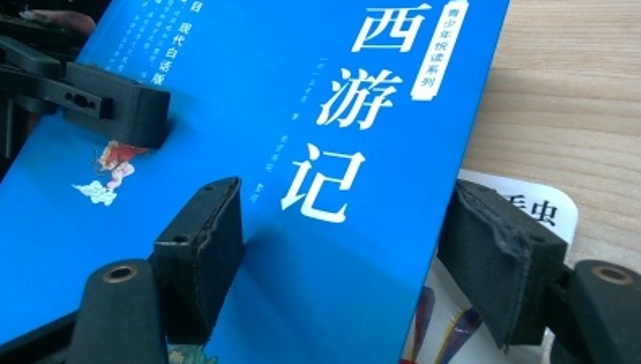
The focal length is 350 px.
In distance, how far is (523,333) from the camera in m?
0.068

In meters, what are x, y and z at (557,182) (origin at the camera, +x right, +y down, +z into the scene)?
(0.082, 0.000, 0.123)

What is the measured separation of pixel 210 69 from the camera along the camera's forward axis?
0.488ft

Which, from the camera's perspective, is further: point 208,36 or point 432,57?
point 208,36

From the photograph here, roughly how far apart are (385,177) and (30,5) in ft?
0.706

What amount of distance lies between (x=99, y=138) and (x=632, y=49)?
0.730 feet

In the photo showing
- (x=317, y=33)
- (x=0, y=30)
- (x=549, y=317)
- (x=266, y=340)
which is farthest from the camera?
(x=0, y=30)

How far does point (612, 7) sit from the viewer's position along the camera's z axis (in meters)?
0.151

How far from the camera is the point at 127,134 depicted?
131 millimetres

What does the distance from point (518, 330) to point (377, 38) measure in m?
0.091

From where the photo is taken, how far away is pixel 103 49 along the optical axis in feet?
0.602

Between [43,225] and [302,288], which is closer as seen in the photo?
[302,288]

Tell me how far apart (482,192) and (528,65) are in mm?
104

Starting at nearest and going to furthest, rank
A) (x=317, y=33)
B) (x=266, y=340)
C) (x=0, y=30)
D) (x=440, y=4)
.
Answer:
(x=266, y=340), (x=440, y=4), (x=317, y=33), (x=0, y=30)

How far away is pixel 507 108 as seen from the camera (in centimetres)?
14.7

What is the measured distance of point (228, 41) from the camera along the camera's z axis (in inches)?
6.09

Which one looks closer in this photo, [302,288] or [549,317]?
[549,317]

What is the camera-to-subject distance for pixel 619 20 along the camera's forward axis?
147mm

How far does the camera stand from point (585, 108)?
133 mm

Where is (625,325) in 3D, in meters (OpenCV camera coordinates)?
(0.042, 0.020, 0.050)

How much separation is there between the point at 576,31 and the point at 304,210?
147 mm

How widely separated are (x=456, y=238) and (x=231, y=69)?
0.108 metres

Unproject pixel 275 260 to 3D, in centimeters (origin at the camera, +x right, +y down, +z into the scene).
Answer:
(-1.2, 2.1, 9.3)
